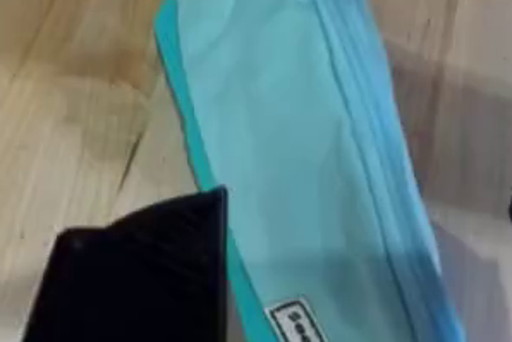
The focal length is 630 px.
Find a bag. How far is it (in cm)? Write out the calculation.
Location: (272, 48)
Edge pixels: (195, 171), (397, 114)
Apparent size = √((397 - 195)² + (171 - 114)²) = 210 px
Physical size ≈ 7.6 cm
Depth = focal length · physical size / apparent size = 630 · 7.6 / 210 = 22.8 cm
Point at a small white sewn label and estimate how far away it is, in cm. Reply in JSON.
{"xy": [291, 313], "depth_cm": 21.1}
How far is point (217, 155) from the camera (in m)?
0.225
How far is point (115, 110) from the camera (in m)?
0.296
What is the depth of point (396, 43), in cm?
32.0
